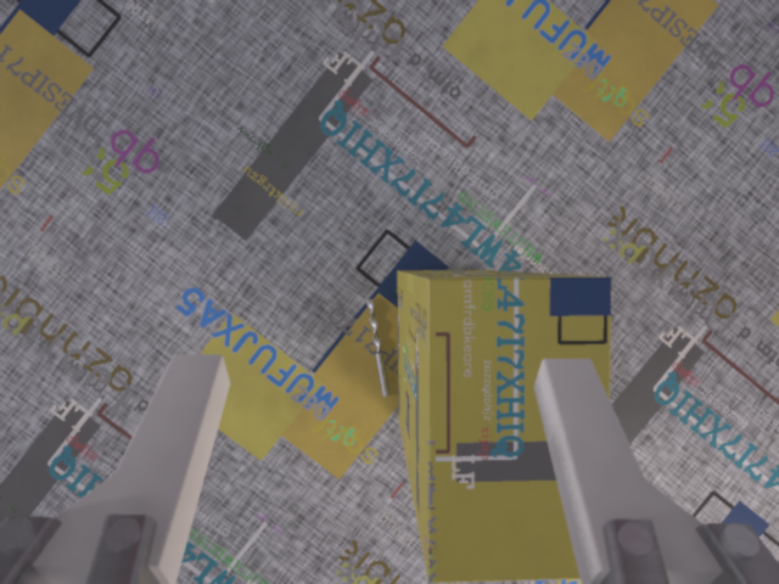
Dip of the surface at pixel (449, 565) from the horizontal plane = 0°
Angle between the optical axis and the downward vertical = 4°
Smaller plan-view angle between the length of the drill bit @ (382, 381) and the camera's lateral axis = 80°
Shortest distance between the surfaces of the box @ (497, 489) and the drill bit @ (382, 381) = 0.7 centimeters
